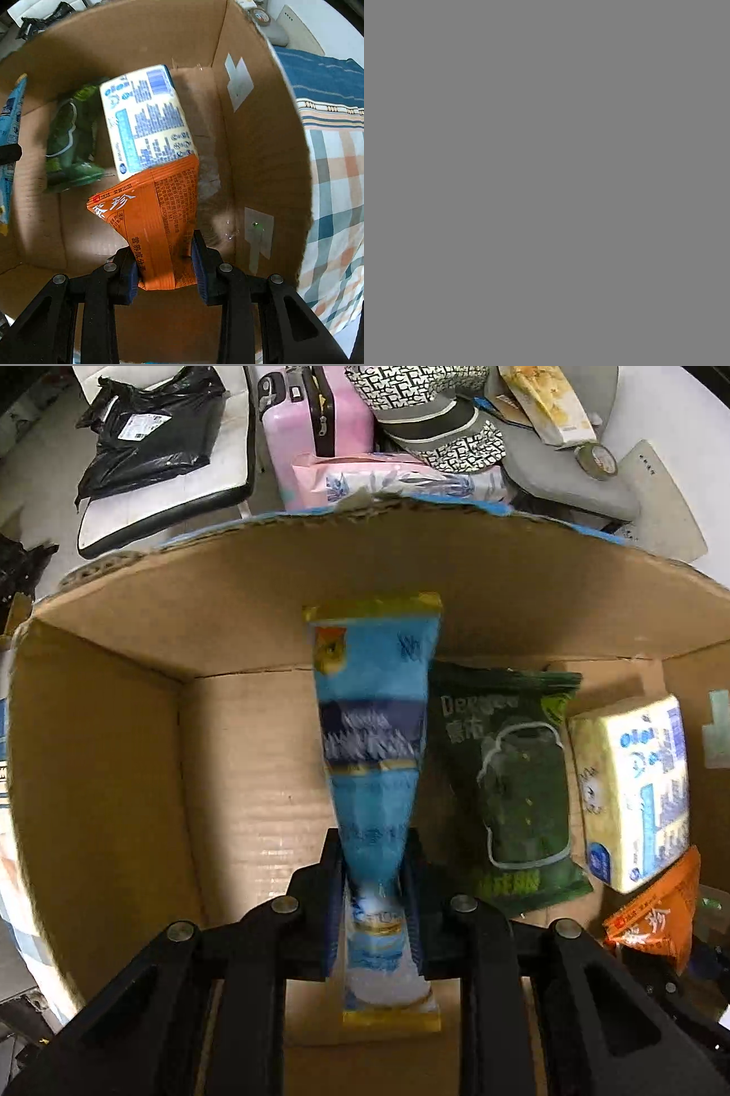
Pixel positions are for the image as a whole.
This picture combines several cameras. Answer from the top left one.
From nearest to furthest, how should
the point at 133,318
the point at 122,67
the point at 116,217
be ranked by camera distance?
the point at 116,217 < the point at 133,318 < the point at 122,67

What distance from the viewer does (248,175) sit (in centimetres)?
13.1

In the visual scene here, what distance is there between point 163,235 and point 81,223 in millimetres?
134

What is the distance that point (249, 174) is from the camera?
0.128 m

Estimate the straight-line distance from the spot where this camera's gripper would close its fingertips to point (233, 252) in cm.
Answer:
8.2

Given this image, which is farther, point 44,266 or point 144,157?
point 44,266

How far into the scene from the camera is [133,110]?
119 mm

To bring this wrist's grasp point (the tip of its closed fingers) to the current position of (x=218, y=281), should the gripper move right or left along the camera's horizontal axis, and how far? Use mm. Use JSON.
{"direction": "right", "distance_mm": 28}

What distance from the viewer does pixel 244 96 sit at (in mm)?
112

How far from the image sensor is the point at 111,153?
17.0 centimetres

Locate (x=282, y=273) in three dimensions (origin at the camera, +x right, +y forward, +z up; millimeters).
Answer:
(61, 79, -53)

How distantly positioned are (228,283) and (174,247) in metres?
0.037

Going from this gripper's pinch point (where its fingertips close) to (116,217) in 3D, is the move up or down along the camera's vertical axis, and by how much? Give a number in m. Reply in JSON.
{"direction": "up", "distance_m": 0.025}

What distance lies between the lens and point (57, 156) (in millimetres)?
122

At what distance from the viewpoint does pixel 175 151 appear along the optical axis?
0.396 ft

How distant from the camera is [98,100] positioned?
14.7cm

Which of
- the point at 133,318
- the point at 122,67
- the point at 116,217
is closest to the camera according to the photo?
the point at 116,217

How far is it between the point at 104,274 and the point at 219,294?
0.052 m

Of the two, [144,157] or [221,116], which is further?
[221,116]

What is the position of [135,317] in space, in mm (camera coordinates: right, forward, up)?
(-36, 107, -113)

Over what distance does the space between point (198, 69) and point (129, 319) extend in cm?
26.0

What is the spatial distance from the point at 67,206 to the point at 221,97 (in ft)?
0.690

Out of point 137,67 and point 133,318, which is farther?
point 137,67

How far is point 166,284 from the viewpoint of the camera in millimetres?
92

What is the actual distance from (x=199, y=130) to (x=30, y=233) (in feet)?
0.859

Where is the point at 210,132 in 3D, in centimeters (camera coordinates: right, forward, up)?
(2.9, 16.9, 5.0)

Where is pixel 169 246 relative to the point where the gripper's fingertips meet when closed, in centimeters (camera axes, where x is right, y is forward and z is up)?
(0.4, -3.9, 0.8)
